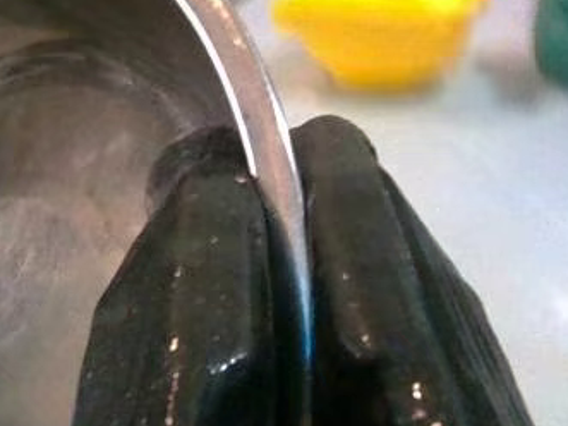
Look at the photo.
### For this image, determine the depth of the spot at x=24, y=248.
roughly 15.0 cm

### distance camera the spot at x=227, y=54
roughly 8.6 cm

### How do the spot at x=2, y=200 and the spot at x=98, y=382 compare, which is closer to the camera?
the spot at x=98, y=382

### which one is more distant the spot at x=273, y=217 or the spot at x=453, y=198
the spot at x=453, y=198

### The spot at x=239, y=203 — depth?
roughly 7.3 cm

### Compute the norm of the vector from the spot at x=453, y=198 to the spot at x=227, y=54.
roughly 24.8 cm

